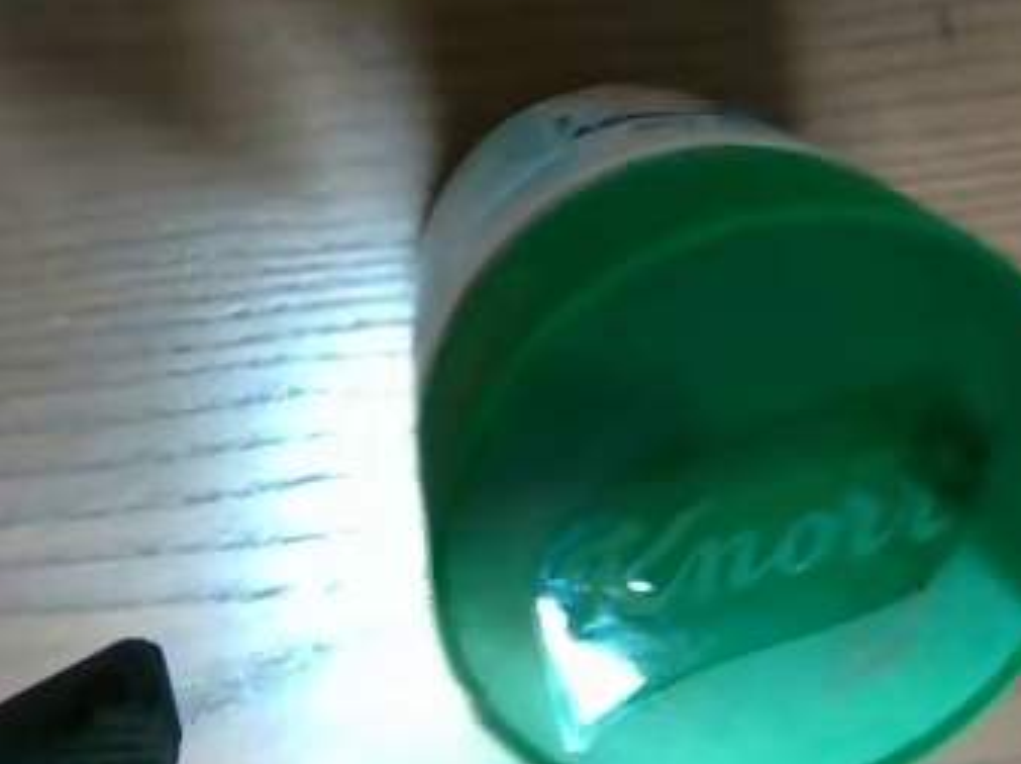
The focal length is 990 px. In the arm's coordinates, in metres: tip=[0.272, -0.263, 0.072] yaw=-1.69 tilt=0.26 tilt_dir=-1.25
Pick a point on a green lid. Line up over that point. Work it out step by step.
Green lid: pixel (758, 419)
Going straight down, the gripper lands at: (623, 697)
Gap right in the image ≈ 0.010 m
Gap up in the image ≈ 0.030 m
Image right, in the arm's axes = (cos(yaw), sin(yaw)) = (cos(-1.69), sin(-1.69)) = (-0.119, -0.993)
Image up, in the arm's axes = (-sin(yaw), cos(yaw)) = (0.993, -0.119)
Move = gap right * image right + gap up * image up = 0.010 * (-0.119, -0.993) + 0.030 * (0.993, -0.119) = (0.029, -0.013) m
Target = tip + move = (0.272, -0.263) + (0.029, -0.013) = (0.301, -0.276) m
Length of the move = sqrt(0.029^2 + (-0.013)^2) = 0.032 m
Lined up already (within 0.02 m)? 0.032 >= 0.02, so no
